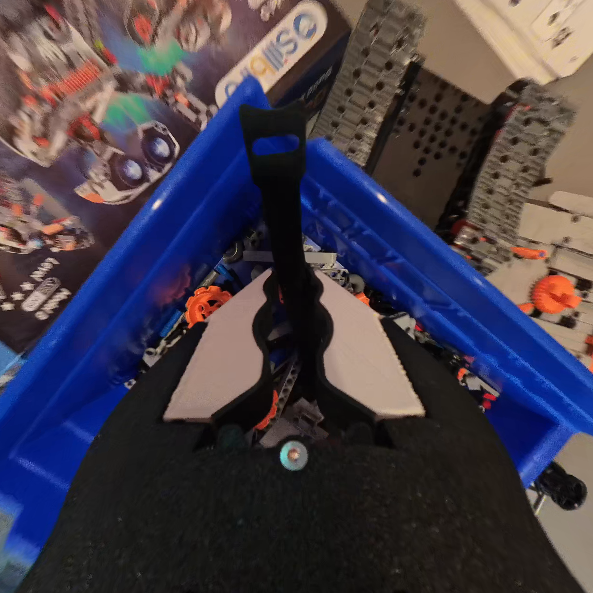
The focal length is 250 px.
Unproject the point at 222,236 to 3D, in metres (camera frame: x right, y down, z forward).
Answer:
(-0.049, -0.040, 0.165)

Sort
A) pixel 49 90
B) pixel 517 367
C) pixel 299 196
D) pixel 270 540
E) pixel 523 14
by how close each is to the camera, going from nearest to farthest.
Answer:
1. pixel 270 540
2. pixel 299 196
3. pixel 49 90
4. pixel 517 367
5. pixel 523 14

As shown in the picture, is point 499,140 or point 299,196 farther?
point 499,140

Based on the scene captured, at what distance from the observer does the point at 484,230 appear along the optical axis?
6.32 inches

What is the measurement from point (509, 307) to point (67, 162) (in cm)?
22.5

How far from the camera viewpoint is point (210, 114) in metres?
0.130

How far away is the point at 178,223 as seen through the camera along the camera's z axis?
0.371 ft

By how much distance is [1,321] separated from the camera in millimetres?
133

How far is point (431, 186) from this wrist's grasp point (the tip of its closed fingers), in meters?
0.112

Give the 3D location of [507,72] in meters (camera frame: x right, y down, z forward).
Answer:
(0.170, -0.180, 0.200)

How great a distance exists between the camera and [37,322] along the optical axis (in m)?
0.135

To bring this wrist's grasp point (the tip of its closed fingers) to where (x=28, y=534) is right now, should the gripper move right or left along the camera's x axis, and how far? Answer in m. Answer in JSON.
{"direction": "left", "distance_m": 0.117}

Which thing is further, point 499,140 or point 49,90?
point 499,140

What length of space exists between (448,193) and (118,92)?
20.2 cm

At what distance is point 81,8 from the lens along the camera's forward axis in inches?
4.73

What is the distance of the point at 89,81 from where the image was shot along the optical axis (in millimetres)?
124

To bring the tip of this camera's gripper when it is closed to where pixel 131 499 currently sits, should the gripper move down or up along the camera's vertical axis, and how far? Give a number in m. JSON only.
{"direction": "down", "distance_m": 0.051}

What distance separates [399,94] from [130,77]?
157 millimetres

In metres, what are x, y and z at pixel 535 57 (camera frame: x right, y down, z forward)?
(0.187, -0.187, 0.195)

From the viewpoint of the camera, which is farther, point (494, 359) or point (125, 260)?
point (494, 359)

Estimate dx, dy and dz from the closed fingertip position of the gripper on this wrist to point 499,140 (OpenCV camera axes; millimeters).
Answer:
(133, -88, 9)

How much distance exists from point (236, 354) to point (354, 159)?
0.139 meters

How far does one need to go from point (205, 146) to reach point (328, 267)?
0.123 m

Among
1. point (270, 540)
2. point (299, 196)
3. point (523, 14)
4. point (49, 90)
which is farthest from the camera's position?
point (523, 14)

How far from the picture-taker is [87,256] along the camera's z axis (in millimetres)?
134

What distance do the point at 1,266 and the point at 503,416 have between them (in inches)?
14.02

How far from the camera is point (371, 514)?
0.143 feet
